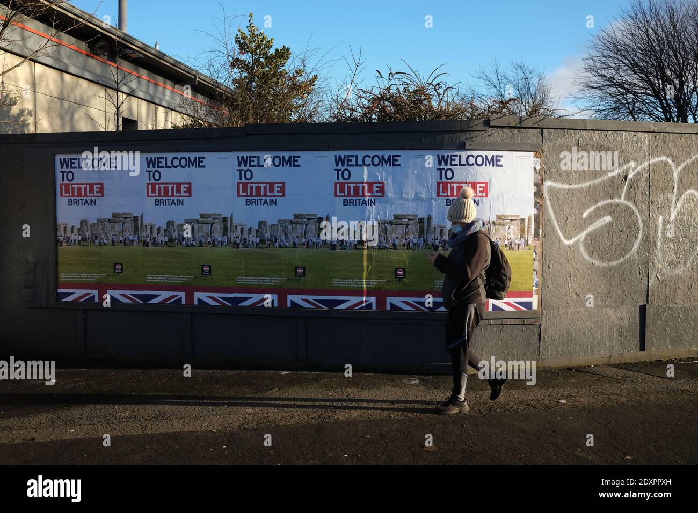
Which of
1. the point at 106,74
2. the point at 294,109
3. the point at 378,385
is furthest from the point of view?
the point at 106,74

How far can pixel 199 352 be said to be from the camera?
7102 mm

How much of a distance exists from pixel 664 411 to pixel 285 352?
13.4 feet

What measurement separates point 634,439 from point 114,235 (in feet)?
20.2

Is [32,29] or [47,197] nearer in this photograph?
[47,197]

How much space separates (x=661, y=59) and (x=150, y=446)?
23.2 m

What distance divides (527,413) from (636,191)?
11.3ft

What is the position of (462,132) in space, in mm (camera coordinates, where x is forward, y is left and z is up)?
(6660, -1324, 1449)

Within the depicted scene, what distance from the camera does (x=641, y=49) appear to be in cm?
2166

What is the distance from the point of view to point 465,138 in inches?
262

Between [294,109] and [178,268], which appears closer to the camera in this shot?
[178,268]

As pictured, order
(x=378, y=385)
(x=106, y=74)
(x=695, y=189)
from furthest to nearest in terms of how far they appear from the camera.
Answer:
1. (x=106, y=74)
2. (x=695, y=189)
3. (x=378, y=385)

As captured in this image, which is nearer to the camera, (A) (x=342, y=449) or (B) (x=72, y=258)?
(A) (x=342, y=449)

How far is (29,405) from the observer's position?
5.71m

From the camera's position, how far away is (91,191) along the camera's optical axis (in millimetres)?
7250

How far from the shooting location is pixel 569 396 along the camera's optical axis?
594 centimetres

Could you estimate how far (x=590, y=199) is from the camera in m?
6.96

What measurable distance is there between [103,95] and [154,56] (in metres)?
2.26

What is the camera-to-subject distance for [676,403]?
5680 mm

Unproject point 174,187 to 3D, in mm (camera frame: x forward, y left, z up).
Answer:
(7074, 2165, 855)

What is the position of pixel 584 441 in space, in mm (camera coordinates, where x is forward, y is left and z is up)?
(4699, -1941, -1522)

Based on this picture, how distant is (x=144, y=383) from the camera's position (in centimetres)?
641

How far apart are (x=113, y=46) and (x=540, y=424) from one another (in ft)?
56.4
